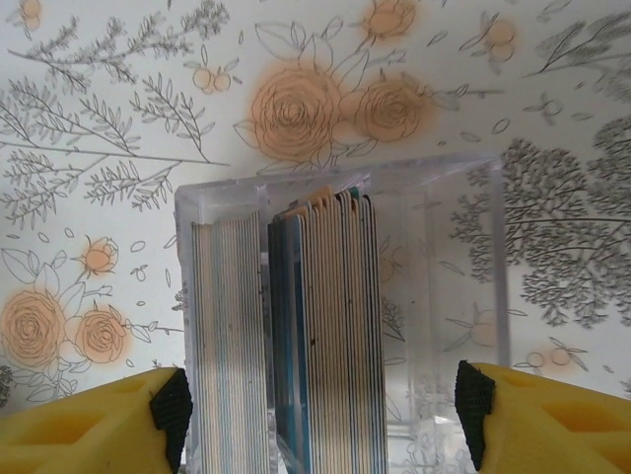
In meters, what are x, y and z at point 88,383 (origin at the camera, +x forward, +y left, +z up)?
(0.190, 0.115, -0.073)

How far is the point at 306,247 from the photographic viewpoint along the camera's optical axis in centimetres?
9.8

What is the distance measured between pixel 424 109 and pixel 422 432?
0.440ft

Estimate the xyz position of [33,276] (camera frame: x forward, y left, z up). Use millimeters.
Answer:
(196, 147, -21)

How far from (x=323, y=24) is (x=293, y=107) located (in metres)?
0.04

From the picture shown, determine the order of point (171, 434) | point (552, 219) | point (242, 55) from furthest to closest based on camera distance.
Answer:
point (242, 55), point (552, 219), point (171, 434)

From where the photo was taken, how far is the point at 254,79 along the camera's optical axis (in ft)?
0.57

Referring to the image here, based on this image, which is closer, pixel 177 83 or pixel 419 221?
pixel 419 221

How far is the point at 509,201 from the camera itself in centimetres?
15.3

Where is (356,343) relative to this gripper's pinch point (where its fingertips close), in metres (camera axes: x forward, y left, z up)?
(0.004, -0.008, 0.009)

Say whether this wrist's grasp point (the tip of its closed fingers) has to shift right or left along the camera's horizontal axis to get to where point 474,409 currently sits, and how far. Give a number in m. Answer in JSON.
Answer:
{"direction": "right", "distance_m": 0.033}

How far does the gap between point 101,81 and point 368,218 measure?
0.17 m

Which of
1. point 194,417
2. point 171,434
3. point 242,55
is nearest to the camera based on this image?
point 171,434

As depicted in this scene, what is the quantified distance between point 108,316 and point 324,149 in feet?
0.43

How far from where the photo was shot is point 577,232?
148 millimetres

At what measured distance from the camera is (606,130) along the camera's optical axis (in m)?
0.15

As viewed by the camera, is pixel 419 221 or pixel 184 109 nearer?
pixel 419 221

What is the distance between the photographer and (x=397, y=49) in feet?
0.53

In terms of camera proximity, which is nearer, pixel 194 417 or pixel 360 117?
pixel 194 417

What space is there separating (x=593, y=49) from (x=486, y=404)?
0.14 m

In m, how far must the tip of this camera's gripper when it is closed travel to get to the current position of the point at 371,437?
0.02

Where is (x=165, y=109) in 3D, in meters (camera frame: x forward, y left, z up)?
(0.182, 0.073, 0.061)

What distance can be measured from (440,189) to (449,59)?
0.05m

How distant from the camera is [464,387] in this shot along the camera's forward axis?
8.9 centimetres

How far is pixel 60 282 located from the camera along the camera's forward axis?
193 millimetres

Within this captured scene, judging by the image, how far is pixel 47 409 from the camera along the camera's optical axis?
70 millimetres

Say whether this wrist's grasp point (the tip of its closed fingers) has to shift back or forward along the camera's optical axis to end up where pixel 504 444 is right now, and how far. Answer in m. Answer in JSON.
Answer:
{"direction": "back", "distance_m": 0.021}
